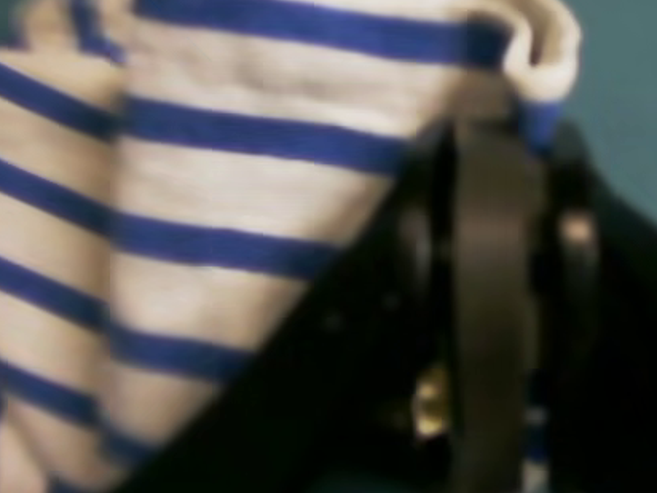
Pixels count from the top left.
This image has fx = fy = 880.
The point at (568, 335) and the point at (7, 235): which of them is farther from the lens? point at (7, 235)
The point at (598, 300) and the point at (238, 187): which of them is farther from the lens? point at (238, 187)
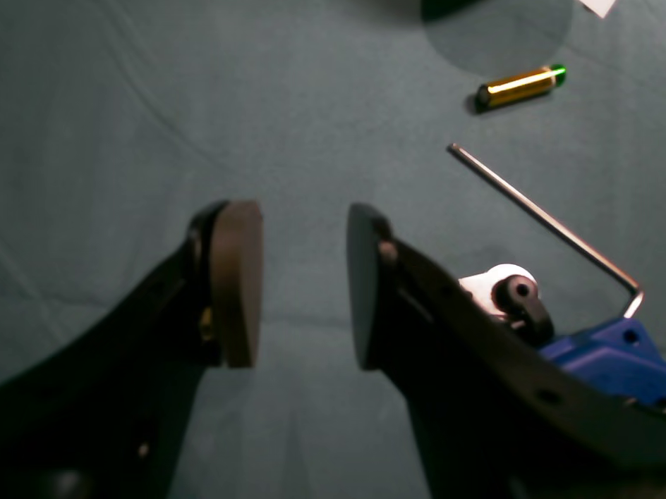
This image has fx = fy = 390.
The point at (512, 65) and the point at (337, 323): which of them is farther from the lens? point at (512, 65)
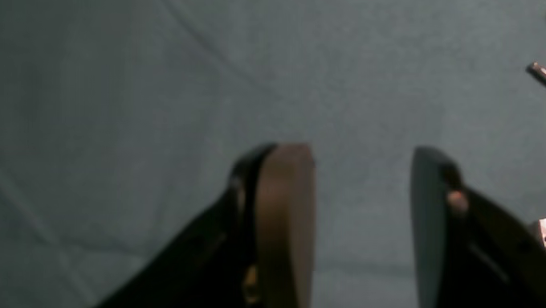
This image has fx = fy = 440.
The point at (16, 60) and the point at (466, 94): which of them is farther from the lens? point at (16, 60)
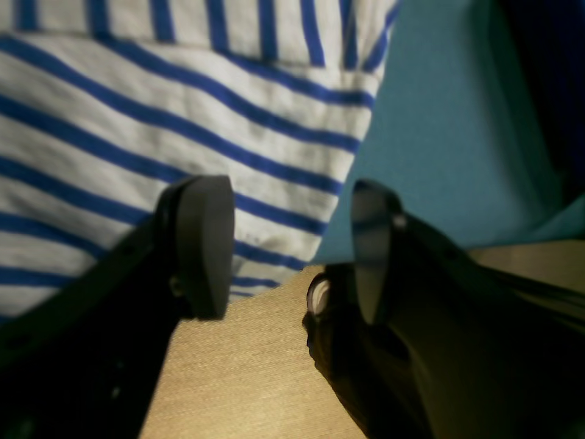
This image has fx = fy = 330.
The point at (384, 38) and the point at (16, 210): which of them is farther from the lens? point at (384, 38)
